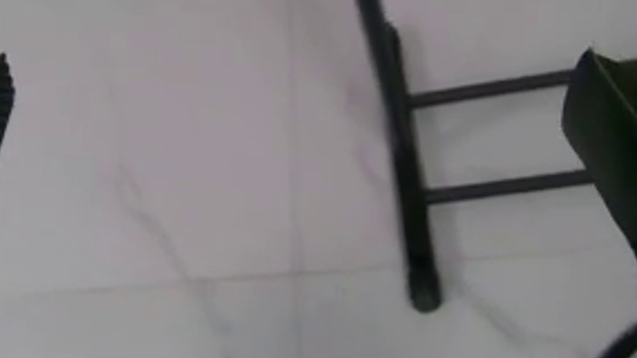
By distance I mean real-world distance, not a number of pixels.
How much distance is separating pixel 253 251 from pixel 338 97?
0.826ft

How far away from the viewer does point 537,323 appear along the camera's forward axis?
873 mm

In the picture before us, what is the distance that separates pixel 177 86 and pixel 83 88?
16.4cm

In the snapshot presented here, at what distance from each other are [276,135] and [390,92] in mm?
256

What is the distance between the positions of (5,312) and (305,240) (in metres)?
0.436

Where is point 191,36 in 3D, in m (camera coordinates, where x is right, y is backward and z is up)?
(-0.205, -1.135, 0.227)

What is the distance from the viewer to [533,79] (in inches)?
39.35

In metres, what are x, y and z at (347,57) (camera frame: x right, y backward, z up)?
(0.041, -1.069, 0.180)

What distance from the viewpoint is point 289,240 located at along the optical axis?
96.5 centimetres

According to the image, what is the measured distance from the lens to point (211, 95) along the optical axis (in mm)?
1083

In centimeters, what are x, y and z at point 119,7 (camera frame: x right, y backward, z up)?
(-34.0, -118.9, 29.1)

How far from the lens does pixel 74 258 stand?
1013mm

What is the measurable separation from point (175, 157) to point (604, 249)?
0.568 m

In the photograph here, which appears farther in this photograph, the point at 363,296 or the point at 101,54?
the point at 101,54

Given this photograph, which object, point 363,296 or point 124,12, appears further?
point 124,12

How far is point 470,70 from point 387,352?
15.70 inches

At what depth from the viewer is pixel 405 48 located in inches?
41.30

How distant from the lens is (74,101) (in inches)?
44.30

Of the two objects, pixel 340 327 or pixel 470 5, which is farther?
pixel 470 5

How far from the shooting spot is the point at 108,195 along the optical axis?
1.044 meters

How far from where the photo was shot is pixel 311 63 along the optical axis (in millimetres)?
1074
